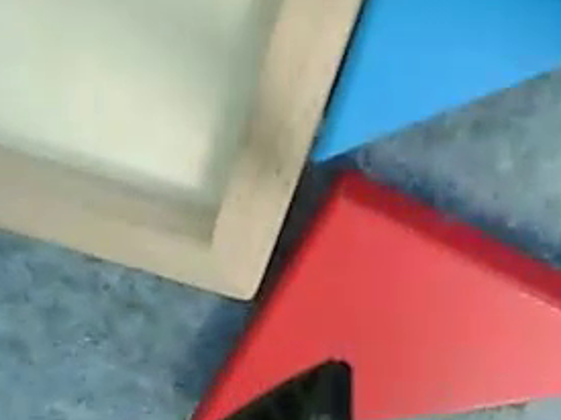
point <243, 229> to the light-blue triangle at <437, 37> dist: 4.3 cm.
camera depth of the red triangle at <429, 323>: 14.6 cm.
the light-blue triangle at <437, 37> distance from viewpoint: 11.6 cm.
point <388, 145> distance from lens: 13.7 cm.
